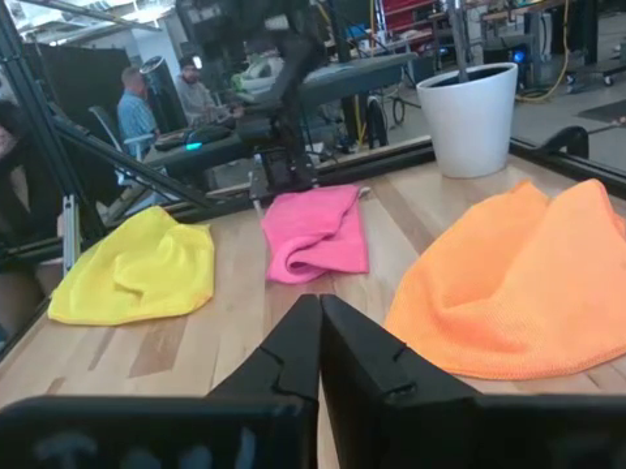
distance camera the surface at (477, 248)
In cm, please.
38.5 cm.
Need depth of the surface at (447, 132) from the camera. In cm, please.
62.2 cm.
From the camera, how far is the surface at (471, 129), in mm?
605 mm.
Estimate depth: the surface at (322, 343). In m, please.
0.085 m.
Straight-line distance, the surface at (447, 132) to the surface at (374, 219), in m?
0.168 m.
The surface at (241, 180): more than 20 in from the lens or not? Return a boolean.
True
